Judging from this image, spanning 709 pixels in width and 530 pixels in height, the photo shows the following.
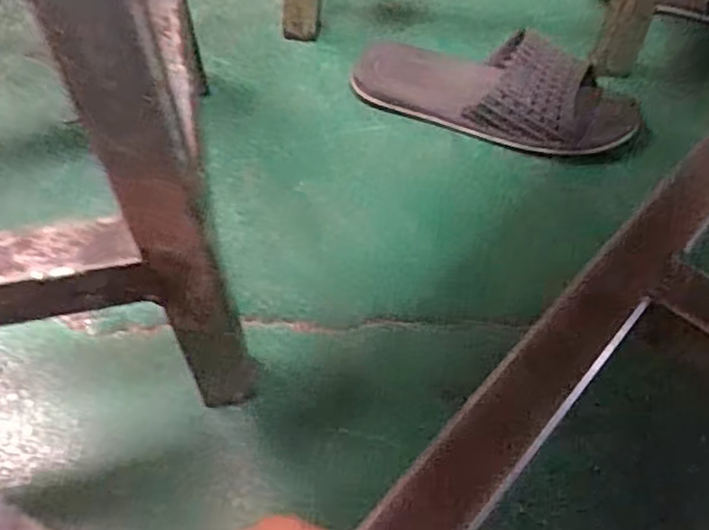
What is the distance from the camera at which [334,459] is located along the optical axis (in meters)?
0.371

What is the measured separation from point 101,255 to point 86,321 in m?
0.155

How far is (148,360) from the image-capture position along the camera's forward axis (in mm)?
402

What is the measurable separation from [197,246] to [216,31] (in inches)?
15.46

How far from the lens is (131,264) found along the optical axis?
0.281m

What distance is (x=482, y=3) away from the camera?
70.6 cm

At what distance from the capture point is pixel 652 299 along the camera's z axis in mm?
291

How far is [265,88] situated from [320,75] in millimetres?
48

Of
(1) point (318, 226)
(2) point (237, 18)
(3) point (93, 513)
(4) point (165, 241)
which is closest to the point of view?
(4) point (165, 241)

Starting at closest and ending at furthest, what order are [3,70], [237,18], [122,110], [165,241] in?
[122,110] < [165,241] < [3,70] < [237,18]

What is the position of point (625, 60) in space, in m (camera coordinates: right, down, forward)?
(0.233, -0.176, 0.578)

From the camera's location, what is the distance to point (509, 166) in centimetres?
51.4

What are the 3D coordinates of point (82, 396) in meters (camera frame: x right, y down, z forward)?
(-0.157, 0.076, 0.390)

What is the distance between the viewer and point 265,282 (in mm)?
438

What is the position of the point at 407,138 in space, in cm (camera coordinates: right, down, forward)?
(4.2, -10.0, 53.4)

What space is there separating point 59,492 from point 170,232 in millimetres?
176

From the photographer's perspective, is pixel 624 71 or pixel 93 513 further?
pixel 624 71

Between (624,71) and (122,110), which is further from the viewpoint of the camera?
(624,71)

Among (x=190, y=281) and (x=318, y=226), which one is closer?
(x=190, y=281)

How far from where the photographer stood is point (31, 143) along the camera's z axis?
515 mm

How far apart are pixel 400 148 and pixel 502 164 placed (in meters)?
0.079

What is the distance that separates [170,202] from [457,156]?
1.005ft

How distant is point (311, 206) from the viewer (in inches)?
19.18
